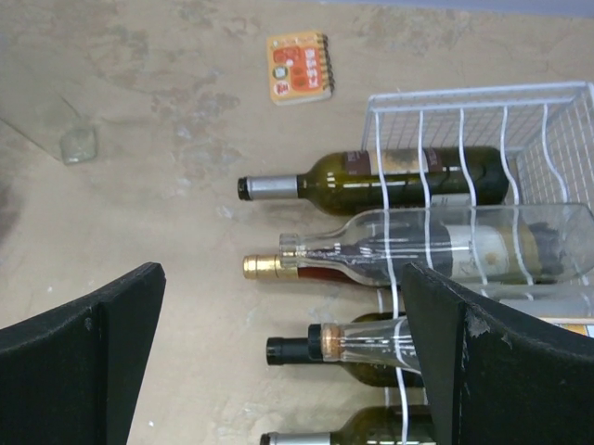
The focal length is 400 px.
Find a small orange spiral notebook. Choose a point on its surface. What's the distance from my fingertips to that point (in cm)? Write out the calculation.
Where the fingertips would meet: at (281, 270), depth ~ 15.0 cm
Small orange spiral notebook: at (299, 60), depth ~ 55.7 cm
Ahead = object depth - fingertip depth = 55.7 - 15.0 = 40.7 cm
Right of the fingertips ~ 2.0 cm
Down from the fingertips ~ -24.9 cm
Straight-line distance = sqrt(ahead**2 + right**2 + down**2) = sqrt(40.7**2 + 2.0**2 + (-24.9)**2) = 47.8 cm
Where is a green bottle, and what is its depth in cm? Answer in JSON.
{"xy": [372, 428], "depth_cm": 37.7}
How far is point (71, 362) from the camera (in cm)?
8.6
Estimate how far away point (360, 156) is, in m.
0.436
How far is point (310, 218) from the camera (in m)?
0.504
